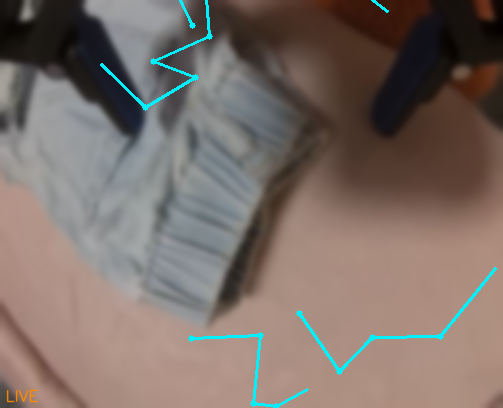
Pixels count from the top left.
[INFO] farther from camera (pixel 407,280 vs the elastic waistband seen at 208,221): pixel 407,280
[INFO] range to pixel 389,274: 122 mm
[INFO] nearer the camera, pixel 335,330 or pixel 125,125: pixel 125,125
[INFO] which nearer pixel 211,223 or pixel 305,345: pixel 211,223
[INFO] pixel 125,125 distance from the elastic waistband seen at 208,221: 48 mm
